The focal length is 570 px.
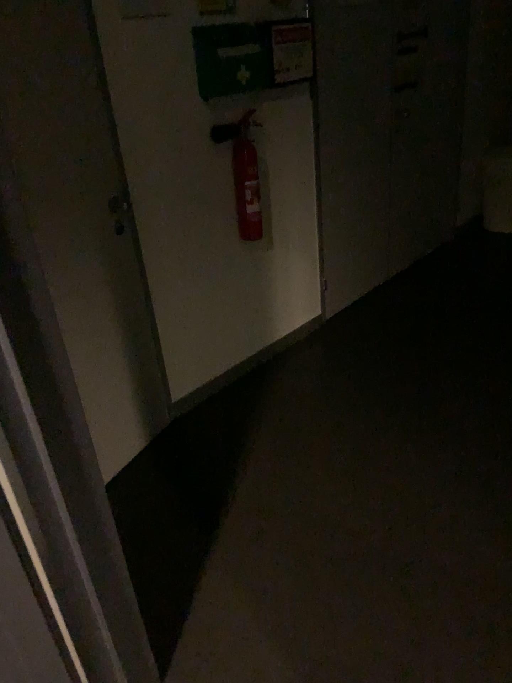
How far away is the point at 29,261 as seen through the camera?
3.06ft

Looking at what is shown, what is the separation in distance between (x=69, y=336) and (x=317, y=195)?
1565 mm

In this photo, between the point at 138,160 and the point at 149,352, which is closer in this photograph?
the point at 138,160

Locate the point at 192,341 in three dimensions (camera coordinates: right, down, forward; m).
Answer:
(-0.28, 0.03, 2.55)

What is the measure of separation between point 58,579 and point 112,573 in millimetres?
149

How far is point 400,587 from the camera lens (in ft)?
5.60

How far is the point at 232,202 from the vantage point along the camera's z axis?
2.53m

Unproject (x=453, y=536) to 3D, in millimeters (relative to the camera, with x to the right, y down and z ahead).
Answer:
(645, 656, 1852)

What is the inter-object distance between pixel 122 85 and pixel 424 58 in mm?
2169

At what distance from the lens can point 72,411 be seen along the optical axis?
1070mm

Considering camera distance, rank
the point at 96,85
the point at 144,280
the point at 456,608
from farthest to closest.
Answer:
the point at 144,280 > the point at 96,85 > the point at 456,608

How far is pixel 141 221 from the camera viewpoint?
2.17 meters

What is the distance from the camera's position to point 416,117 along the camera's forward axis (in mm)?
3482

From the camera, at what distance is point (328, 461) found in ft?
7.34

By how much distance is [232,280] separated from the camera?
104 inches

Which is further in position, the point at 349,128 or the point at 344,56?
the point at 349,128

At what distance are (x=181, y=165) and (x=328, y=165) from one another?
3.23 ft

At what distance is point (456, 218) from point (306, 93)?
2.18 m

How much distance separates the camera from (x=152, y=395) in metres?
2.41

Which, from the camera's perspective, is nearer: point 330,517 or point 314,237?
point 330,517

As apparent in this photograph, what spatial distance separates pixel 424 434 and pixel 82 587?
155 cm

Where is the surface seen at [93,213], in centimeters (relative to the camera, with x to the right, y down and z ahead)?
(-56, -42, 197)

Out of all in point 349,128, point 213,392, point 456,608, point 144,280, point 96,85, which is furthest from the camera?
point 349,128
